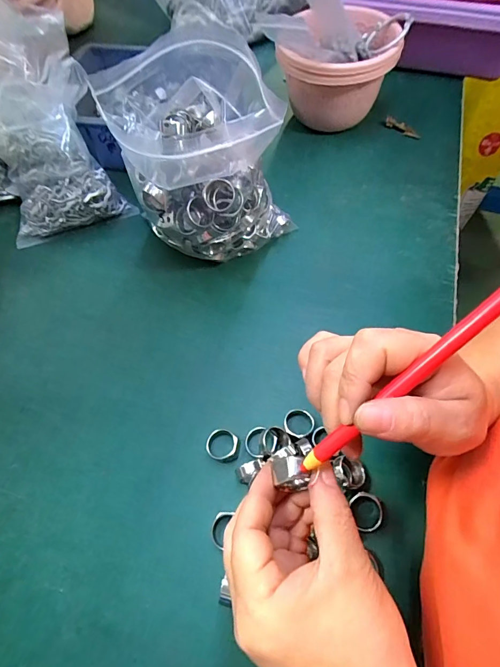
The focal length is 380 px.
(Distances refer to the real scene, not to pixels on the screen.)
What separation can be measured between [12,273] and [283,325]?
0.317m

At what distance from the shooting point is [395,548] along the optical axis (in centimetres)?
27.7

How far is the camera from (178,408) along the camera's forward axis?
0.344 m

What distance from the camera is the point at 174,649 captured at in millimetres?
259

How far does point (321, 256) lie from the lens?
0.426m

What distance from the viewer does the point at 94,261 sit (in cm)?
43.7

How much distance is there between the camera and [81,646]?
25.9 centimetres

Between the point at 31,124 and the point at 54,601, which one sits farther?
the point at 31,124

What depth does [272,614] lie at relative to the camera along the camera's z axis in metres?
0.163

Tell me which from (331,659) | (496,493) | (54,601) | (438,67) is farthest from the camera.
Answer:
(438,67)

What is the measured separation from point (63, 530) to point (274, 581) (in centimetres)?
20.4

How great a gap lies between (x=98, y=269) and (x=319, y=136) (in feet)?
1.131

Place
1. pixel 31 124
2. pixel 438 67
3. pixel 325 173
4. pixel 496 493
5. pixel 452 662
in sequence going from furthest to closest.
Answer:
pixel 438 67, pixel 325 173, pixel 31 124, pixel 496 493, pixel 452 662

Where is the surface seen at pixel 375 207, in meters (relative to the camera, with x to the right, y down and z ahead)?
(0.151, -0.151, 0.454)

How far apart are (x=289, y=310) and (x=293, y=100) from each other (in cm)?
31.2

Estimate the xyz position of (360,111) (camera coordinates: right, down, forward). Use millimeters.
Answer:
(139, -279, 475)

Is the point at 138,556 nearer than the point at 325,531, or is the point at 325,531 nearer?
the point at 325,531

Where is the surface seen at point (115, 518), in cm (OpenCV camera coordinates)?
(-10.6, 14.6, 29.9)

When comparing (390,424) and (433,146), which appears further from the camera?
(433,146)

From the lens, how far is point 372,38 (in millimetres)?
448

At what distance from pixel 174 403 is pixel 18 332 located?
0.188 meters

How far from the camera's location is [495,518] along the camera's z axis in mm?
195

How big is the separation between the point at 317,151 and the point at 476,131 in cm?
52.6
